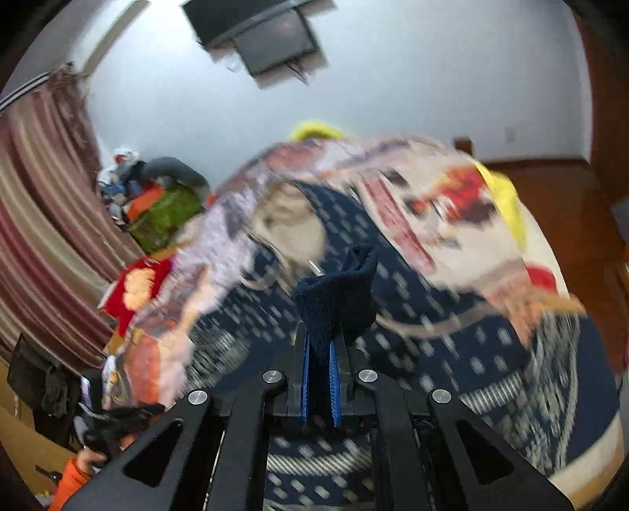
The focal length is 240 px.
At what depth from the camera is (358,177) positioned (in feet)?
1.491

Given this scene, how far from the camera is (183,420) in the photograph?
0.165ft

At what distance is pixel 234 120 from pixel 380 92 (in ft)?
2.878

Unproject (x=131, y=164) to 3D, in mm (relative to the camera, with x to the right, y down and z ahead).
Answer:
(-1260, -689, 1173)

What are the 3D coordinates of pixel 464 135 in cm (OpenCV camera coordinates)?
(88.4, -78.3, 109.6)

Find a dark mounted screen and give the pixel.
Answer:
(274, 39)

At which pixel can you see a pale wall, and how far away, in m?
[413, 79], 0.928 m

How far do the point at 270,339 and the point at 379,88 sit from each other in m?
1.324

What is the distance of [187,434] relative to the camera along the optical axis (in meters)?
0.045

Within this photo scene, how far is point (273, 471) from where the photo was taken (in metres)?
0.166

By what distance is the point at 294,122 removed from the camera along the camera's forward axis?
1.226 m

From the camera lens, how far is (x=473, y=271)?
0.237 meters

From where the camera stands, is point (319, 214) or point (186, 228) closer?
point (319, 214)

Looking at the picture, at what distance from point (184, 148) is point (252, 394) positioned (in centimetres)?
181.9

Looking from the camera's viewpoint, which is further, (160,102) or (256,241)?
(160,102)

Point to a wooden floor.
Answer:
[558, 204]

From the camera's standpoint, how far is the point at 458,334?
0.189 m

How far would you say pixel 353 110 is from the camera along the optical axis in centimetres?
113.4

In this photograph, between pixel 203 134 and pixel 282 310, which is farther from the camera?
pixel 203 134

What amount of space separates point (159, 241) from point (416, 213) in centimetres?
167.4
